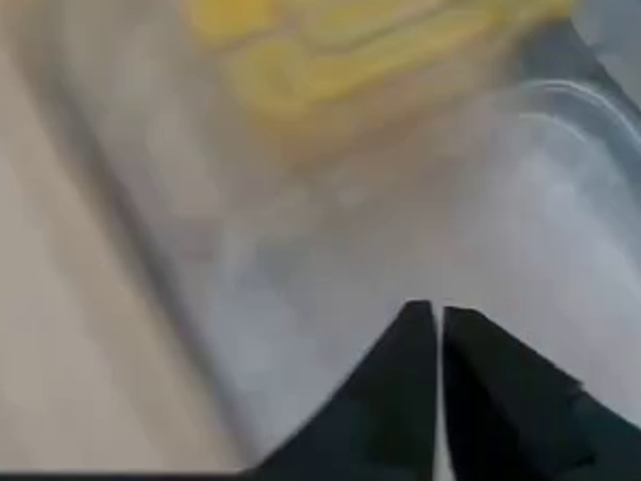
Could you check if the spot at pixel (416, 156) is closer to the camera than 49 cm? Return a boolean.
true

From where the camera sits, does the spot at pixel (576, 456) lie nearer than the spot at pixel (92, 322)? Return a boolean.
true

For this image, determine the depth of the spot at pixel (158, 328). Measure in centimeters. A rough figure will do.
24 cm

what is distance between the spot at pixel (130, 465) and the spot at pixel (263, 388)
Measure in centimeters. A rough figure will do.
5 cm

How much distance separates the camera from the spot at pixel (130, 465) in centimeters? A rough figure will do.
22 cm

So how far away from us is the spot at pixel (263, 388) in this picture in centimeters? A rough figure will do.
23 cm

